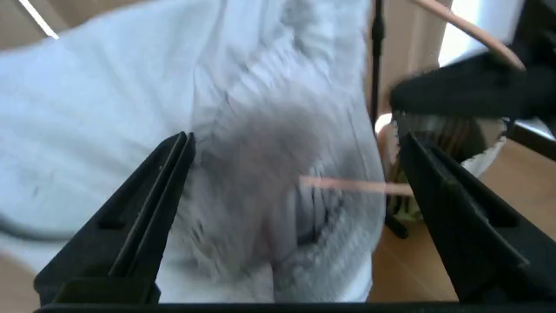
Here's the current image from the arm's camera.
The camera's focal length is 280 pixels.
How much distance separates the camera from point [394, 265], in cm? 102.8 cm
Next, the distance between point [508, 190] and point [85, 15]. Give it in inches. 57.6 in
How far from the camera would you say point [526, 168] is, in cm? 116.2 cm
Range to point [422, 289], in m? 0.968 m
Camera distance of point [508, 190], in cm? 110.6 cm
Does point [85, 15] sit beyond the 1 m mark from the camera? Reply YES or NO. NO
